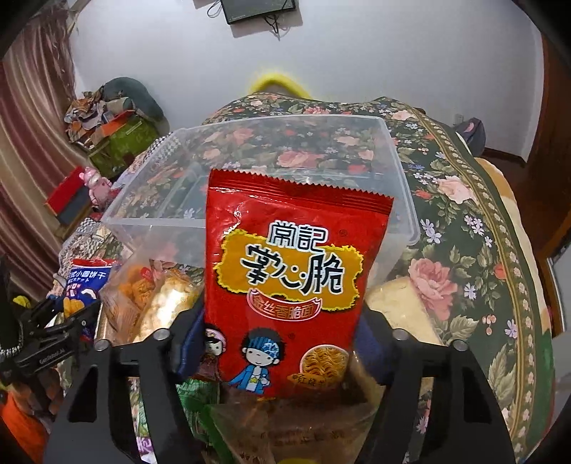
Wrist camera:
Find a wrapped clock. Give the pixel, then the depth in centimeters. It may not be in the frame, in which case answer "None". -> None
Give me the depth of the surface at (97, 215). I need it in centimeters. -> Roughly 73.9 cm.
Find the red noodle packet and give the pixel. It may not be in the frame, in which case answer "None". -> (293, 264)
